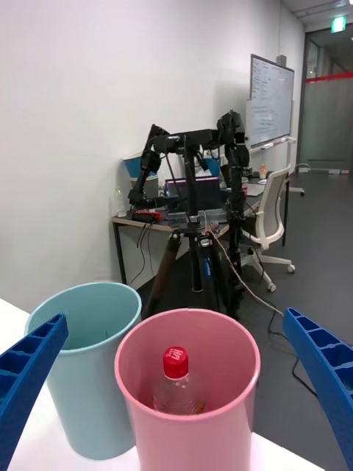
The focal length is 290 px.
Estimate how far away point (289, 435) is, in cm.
121.1
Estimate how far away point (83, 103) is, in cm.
167.7
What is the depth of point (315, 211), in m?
3.83
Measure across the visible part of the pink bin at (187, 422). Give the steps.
Physical size ≈ 13.4 cm
Edge pixels: (120, 389), (254, 389)
Apparent size = 254 − 120 = 134 px
